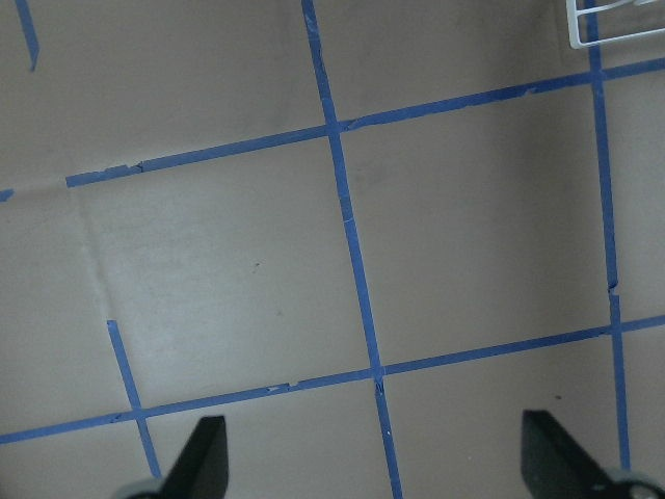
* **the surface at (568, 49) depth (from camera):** 42.0 centimetres
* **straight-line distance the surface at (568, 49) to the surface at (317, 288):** 31.0 centimetres
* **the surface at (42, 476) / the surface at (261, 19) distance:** 51.4 centimetres
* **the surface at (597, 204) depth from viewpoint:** 44.8 centimetres
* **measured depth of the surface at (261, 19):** 41.7 centimetres
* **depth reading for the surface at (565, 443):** 12.2 centimetres
